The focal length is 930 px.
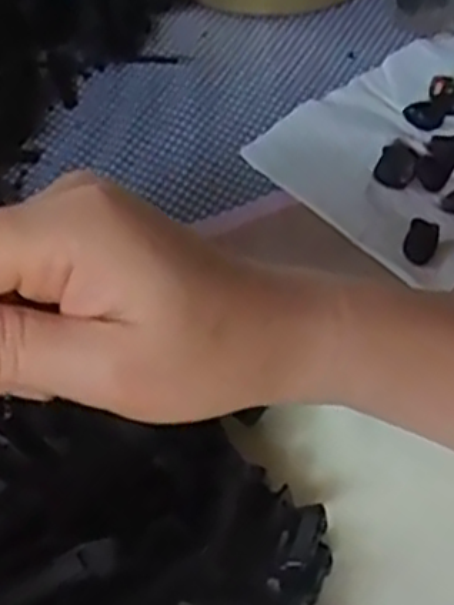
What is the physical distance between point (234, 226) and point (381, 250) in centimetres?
7.2

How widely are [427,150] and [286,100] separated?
0.292 feet

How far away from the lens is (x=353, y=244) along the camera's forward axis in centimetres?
44.0

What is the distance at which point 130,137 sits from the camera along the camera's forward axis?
50.8 cm

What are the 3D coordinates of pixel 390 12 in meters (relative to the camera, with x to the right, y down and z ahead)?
(0.101, -0.180, 0.564)

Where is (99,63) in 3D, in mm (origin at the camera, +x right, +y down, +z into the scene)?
(-71, -134, 525)

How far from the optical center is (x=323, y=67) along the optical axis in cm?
53.4

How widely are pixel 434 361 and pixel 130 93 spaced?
29.8 centimetres

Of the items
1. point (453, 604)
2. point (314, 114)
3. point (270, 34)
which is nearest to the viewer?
point (453, 604)

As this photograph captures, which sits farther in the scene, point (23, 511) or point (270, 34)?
point (270, 34)

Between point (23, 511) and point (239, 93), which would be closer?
point (23, 511)

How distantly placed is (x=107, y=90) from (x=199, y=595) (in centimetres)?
32.4

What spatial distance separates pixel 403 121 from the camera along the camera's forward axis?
0.487 metres

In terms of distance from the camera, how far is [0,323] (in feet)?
0.762

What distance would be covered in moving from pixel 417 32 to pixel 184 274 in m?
0.381

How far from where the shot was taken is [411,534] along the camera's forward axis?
352 millimetres

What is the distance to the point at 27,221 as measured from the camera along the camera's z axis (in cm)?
22.9

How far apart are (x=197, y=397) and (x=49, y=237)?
0.182ft

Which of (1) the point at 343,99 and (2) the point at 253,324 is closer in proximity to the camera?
(2) the point at 253,324

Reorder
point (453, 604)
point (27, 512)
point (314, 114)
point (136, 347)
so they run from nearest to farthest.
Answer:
point (136, 347), point (27, 512), point (453, 604), point (314, 114)

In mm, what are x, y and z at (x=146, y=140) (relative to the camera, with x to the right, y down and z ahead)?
(-43, -88, 506)

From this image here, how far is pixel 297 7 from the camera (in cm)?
58.9

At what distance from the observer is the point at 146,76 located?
527 mm
